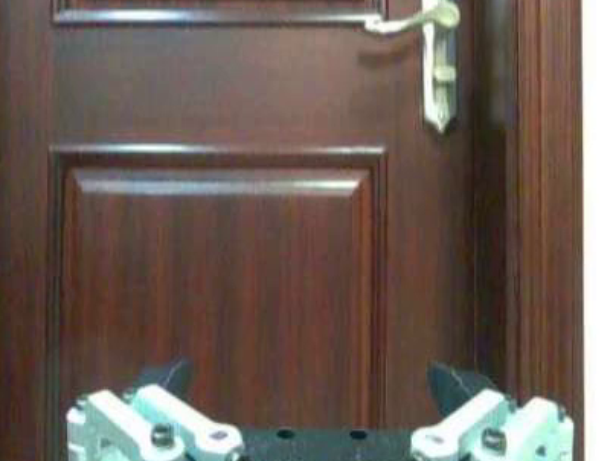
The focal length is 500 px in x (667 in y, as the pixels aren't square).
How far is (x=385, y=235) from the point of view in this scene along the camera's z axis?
65.8 centimetres

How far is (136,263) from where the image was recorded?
0.65m

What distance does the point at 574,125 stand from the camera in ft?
1.78

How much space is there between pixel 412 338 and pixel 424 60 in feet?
0.90

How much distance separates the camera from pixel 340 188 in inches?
25.87

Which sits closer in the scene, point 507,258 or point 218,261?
point 507,258

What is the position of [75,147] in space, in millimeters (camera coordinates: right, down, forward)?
(-309, -84, 645)

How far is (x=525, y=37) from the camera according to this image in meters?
0.55

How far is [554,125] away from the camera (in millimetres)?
545

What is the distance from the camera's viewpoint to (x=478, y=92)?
2.095 ft

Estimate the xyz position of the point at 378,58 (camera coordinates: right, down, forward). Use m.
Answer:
(0.096, -0.172, 0.658)

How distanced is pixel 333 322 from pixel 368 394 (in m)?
0.08

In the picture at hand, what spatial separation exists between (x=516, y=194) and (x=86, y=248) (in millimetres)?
536

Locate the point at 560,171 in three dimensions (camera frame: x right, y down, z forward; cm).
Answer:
(27.4, -4.8, 54.4)

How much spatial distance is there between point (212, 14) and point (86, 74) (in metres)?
0.18

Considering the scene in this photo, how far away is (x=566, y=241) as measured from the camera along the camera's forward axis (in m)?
0.54

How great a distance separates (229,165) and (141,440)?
1.744 feet

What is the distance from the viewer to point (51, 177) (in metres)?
0.64

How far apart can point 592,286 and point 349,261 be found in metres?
0.28

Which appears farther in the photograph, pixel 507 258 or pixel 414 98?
pixel 414 98

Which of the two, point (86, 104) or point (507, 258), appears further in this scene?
point (86, 104)
